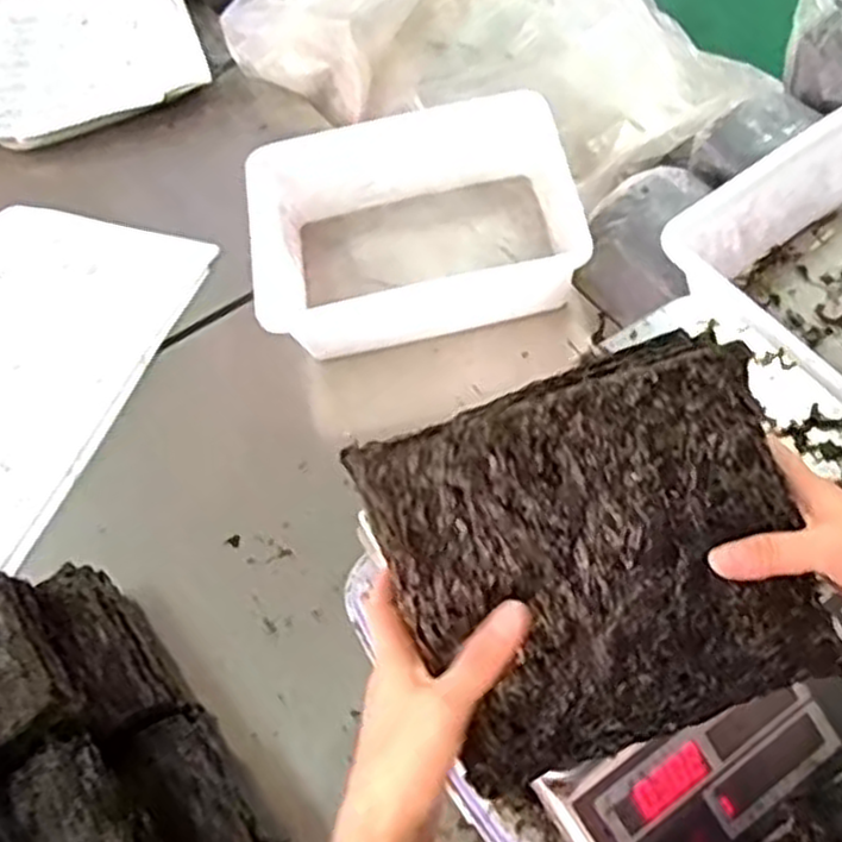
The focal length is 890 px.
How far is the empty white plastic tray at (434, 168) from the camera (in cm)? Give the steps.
Endpoints: (251, 279), (584, 205)
Physical size ≈ 40.1 cm
Size in the image = √((584 - 251)² + (279 - 205)²) = 341 px
Depth = focal length × physical size / size in the image = 890 × 40.1 / 341 = 104.7 cm
